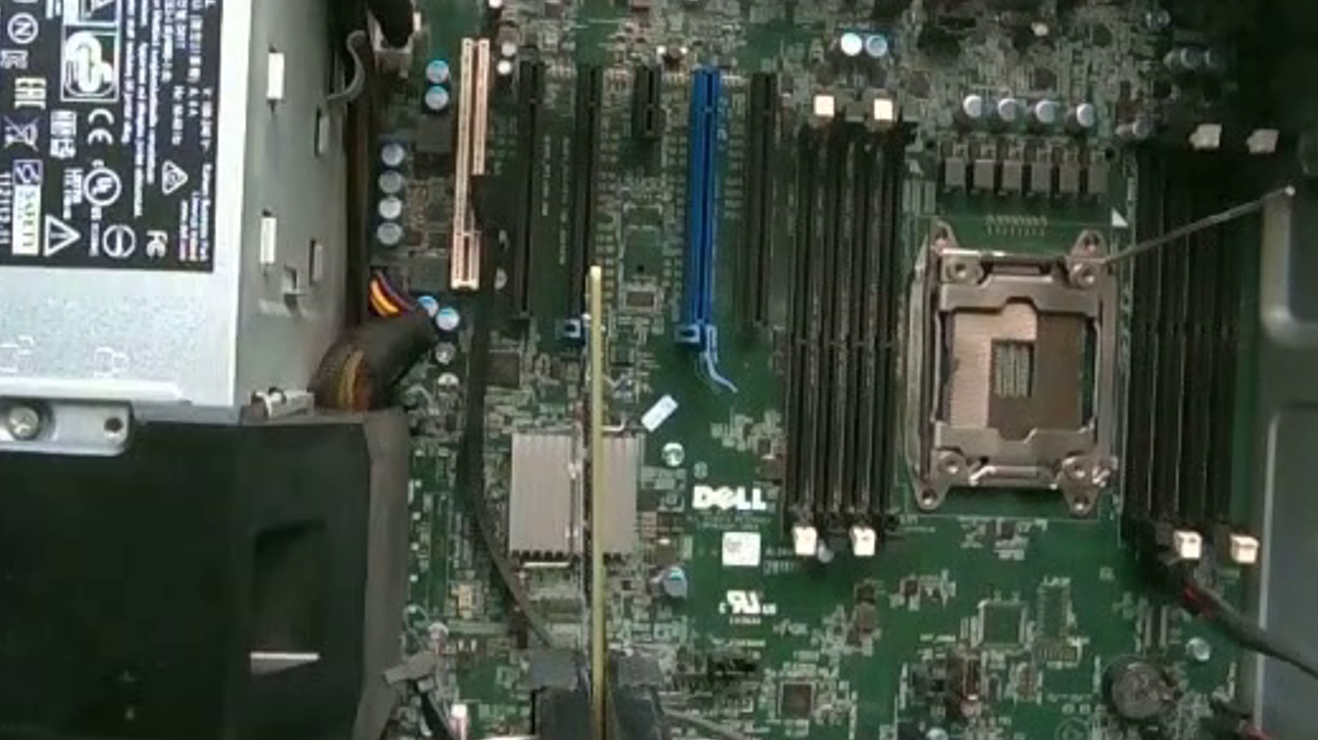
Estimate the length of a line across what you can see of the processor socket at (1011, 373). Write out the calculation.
True span: about 8.3 cm
Opposite edges: (1009, 486), (1014, 253)
Span in the image = sqrt((1014 - 1009)^2 + (486 - 253)^2) = 233 px
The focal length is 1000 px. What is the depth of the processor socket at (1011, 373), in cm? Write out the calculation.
Depth = focal length * true span / span in the image = 1000 * 8.3 / 233 = 35.6 cm
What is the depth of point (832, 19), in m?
0.358
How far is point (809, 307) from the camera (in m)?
0.356
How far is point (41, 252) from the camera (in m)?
0.207
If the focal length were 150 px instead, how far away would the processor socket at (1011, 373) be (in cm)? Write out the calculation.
Depth = focal length * true span / span in the image = 150 * 8.3 / 233 = 5.3 cm
